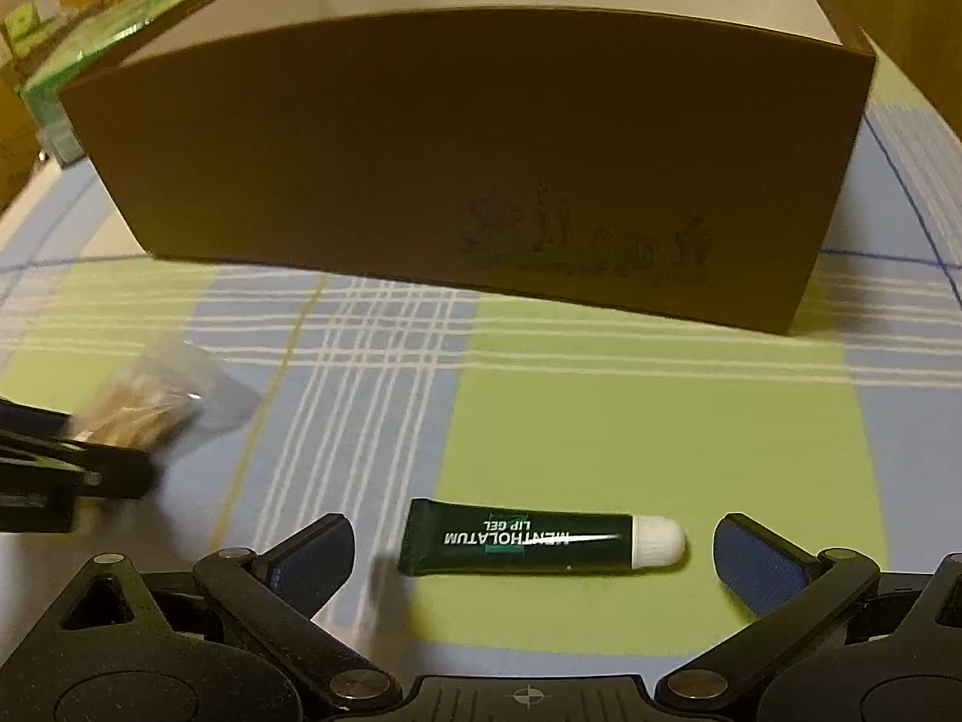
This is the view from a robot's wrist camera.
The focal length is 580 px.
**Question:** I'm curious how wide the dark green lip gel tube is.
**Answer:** Somewhere near 0.018 m.

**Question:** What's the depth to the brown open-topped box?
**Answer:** The brown open-topped box sits about 0.180 m away.

